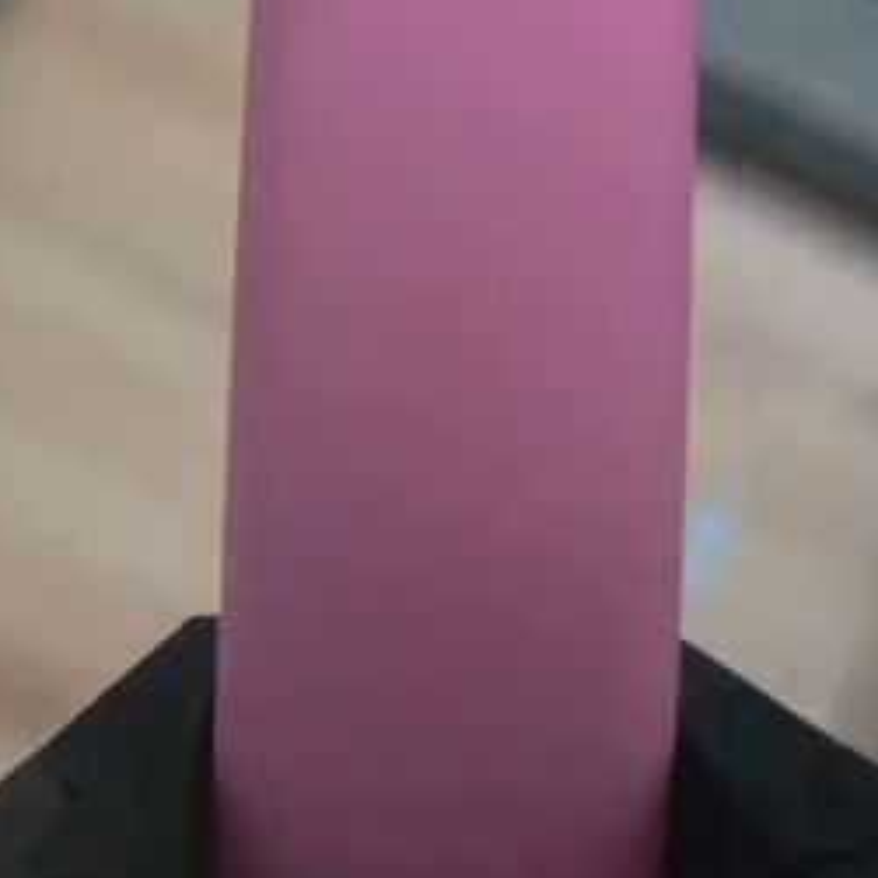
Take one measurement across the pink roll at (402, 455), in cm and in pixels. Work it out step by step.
Physical span: about 2.9 cm
Opposite edges: (232, 449), (683, 466)
Span in the image = sqrt((683 - 232)^2 + (466 - 449)^2) = 451 px
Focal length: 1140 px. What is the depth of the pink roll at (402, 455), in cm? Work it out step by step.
Depth = focal length * physical span / span in the image = 1140 * 2.9 / 451 = 7.3 cm
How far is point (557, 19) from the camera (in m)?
0.073
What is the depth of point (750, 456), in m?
0.350
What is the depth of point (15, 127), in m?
0.364
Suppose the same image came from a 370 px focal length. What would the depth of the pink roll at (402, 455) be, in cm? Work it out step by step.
Depth = focal length * physical span / span in the image = 370 * 2.9 / 451 = 2.4 cm
